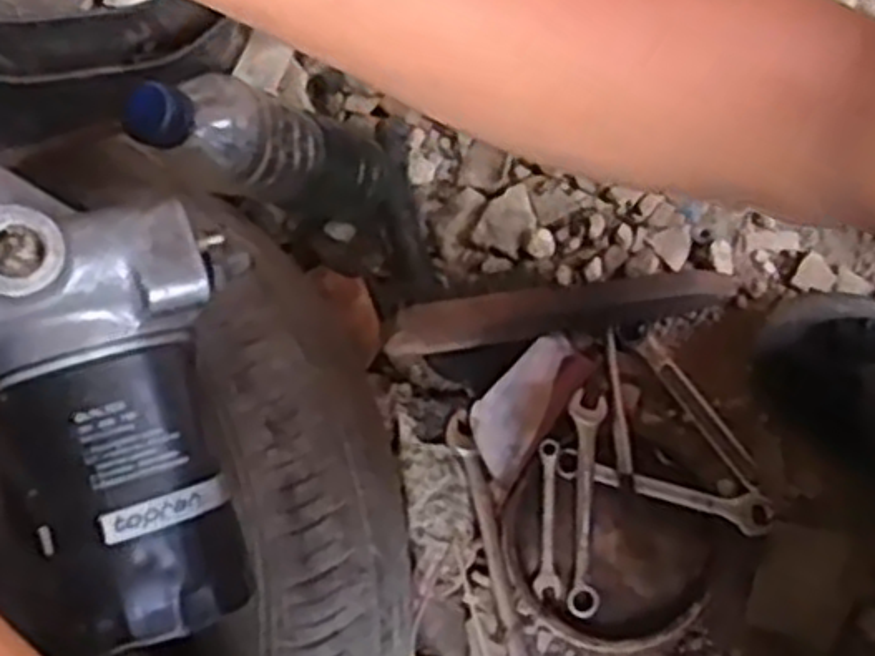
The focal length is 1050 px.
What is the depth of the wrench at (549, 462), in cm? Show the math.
Opposite edges: (544, 440), (549, 599)
True span parallel to the image plane ≈ 10.3 cm
Span in the image = sqrt((549 - 544)^2 + (599 - 440)^2) = 159 px
Distance = focal length * true span / span in the image = 1050 * 10.3 / 159 = 68.0 cm
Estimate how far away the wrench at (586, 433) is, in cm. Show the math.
Opposite edges: (583, 390), (580, 618)
True span parallel to the image plane ≈ 14.9 cm
Span in the image = sqrt((583 - 580)^2 + (618 - 390)^2) = 228 px
Distance = focal length * true span / span in the image = 1050 * 14.9 / 228 = 68.6 cm
